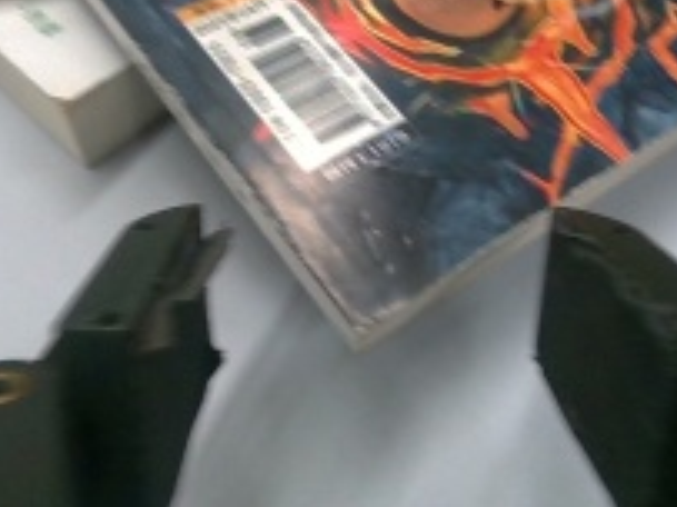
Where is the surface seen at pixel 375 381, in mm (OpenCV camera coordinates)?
(7, 23, 129)

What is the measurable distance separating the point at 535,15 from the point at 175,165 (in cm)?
7.5

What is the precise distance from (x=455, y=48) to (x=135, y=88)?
6.1cm

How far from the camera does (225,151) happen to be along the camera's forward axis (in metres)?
0.116

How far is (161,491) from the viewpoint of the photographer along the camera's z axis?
0.262 feet

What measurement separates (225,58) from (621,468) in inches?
3.48

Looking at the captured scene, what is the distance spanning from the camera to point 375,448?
0.403 ft

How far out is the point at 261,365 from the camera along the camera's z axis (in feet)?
0.421

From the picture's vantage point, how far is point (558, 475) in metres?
0.123

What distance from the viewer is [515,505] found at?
120 millimetres

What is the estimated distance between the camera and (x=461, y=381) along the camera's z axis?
5.11 inches

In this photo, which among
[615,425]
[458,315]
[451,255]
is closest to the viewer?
[615,425]

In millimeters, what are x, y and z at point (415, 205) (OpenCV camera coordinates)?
(12, -8, 116)

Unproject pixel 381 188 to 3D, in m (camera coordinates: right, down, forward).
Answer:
(0.007, -0.010, 0.116)

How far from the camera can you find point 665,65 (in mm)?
134

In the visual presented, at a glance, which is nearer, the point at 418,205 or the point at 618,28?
the point at 418,205

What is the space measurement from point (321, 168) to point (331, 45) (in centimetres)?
2.5

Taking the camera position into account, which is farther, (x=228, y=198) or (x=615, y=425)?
(x=228, y=198)

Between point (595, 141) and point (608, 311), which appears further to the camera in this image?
point (595, 141)

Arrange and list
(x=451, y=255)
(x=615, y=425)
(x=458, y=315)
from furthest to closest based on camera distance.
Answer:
1. (x=458, y=315)
2. (x=451, y=255)
3. (x=615, y=425)

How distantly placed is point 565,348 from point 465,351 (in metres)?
0.038

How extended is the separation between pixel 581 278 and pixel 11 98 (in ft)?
0.393

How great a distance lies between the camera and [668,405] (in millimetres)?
73
